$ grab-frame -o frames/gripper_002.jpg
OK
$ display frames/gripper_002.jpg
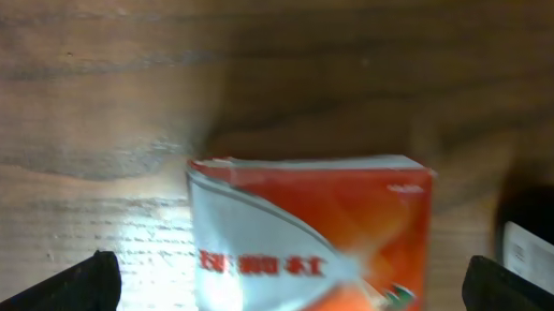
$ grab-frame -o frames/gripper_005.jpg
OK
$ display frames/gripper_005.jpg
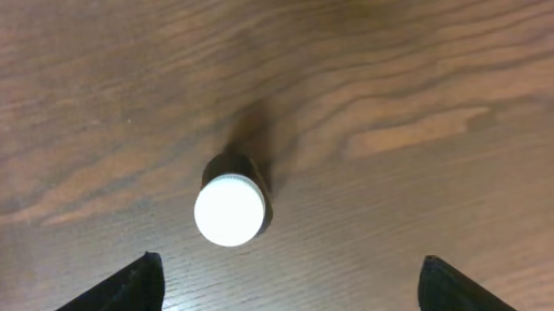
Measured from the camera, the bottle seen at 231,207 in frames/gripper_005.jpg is 15.1 cm away.
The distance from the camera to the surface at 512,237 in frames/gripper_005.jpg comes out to 27.3 cm.
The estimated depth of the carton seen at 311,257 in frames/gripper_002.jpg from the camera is 10.0 cm.
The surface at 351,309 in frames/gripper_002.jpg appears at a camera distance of 10.0 cm.
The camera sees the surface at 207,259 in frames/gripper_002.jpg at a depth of 10.5 cm.
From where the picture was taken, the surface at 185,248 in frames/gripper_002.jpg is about 13.9 cm away.
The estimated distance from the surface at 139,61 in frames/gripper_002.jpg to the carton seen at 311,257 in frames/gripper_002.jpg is 9.0 cm.
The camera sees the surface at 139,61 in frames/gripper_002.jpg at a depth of 12.6 cm.
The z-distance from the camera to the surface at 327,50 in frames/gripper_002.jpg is 12.3 cm.
